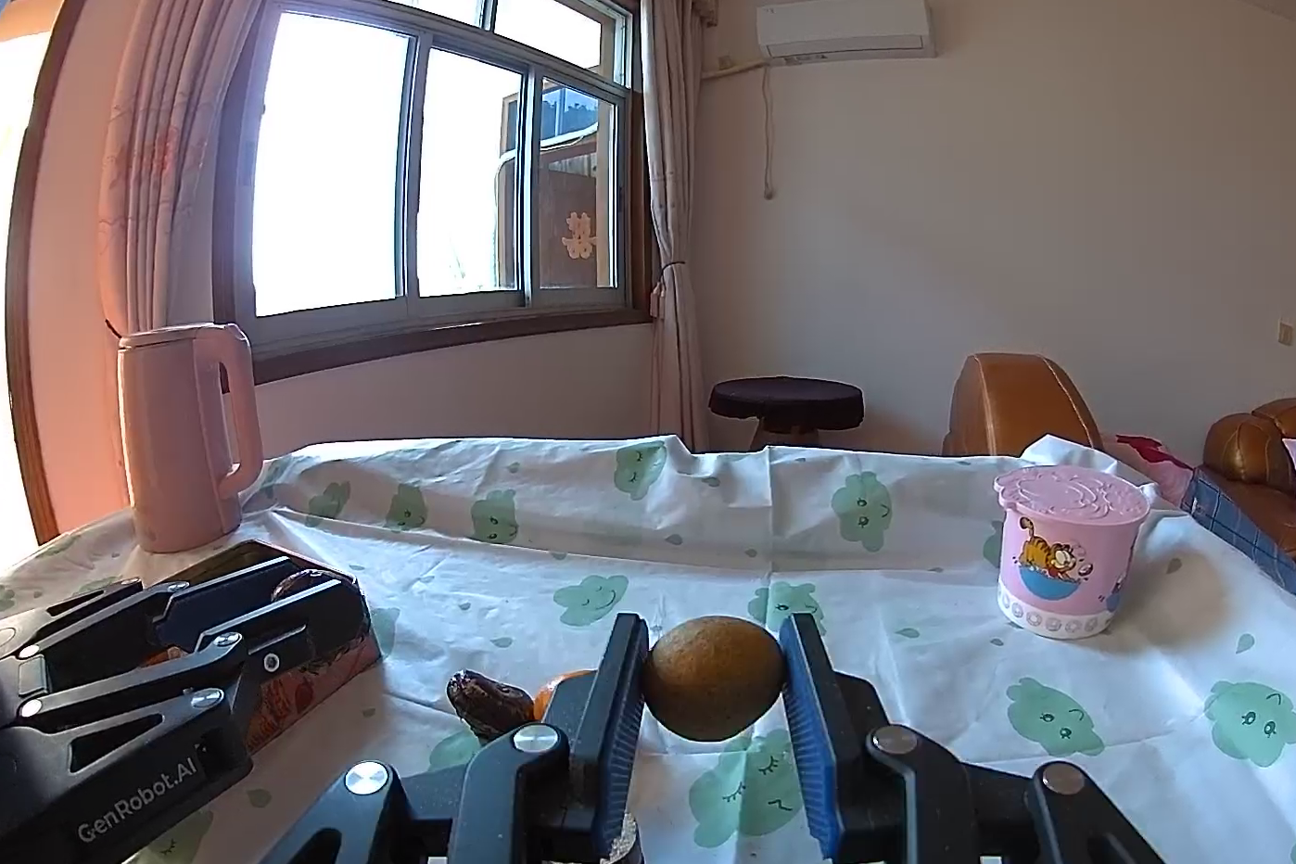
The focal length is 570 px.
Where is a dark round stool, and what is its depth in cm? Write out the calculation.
Pixel: (792, 407)
Edges: (719, 414), (863, 409)
Apparent size = √((863 - 719)² + (414 - 409)²) = 144 px
Real size ≈ 54.4 cm
Depth = focal length · real size / apparent size = 570 · 54.4 / 144 = 215.3 cm
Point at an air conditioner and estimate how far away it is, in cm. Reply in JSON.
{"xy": [864, 26], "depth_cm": 182.3}
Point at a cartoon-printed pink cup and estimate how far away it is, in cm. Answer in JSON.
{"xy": [1070, 537], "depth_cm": 27.0}
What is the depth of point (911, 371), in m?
2.33
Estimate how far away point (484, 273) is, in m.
1.73
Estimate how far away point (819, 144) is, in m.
2.20
